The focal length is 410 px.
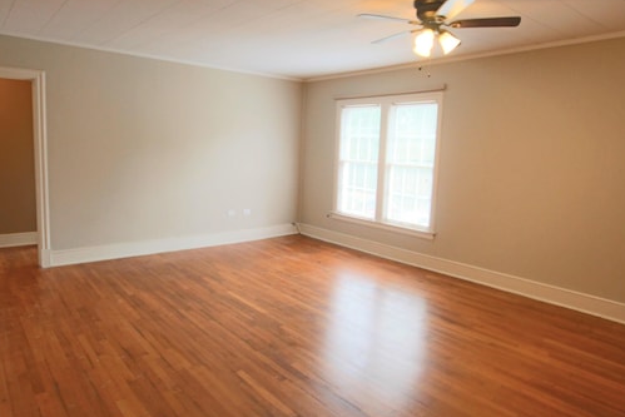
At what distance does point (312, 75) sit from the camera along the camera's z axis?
6550mm

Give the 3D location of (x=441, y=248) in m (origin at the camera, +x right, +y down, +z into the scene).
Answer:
(1.64, 0.51, 5.19)

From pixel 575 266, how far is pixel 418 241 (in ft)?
5.99

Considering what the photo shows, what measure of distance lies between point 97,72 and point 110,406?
163 inches

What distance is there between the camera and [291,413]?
2.41 metres

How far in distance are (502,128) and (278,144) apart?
3.60m

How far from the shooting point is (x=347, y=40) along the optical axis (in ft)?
13.8

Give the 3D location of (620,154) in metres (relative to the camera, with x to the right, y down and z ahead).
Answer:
(2.89, -0.51, 3.76)

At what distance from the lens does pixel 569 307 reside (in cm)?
416

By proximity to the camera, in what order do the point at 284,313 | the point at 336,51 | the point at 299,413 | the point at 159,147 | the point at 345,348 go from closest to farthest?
the point at 299,413, the point at 345,348, the point at 284,313, the point at 336,51, the point at 159,147

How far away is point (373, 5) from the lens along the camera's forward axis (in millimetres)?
3145

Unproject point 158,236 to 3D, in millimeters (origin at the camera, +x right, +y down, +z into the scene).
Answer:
(-2165, 381, 5822)

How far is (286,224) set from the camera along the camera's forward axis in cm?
721

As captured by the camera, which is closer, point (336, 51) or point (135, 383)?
point (135, 383)

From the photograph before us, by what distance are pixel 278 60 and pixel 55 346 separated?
4039 millimetres

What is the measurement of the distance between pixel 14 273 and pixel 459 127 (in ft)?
17.9

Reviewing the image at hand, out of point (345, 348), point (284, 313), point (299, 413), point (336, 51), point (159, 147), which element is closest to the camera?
point (299, 413)

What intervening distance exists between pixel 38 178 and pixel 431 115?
15.9ft

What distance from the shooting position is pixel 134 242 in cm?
561

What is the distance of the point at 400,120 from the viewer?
18.3ft

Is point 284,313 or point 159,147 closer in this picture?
point 284,313

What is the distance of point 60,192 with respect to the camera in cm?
500
